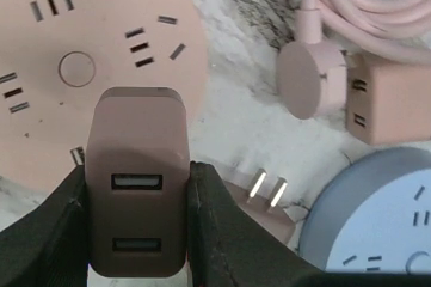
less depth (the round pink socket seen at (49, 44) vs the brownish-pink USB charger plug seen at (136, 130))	brownish-pink USB charger plug
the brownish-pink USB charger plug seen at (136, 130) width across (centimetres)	2.4
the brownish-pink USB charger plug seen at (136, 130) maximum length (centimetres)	5.2
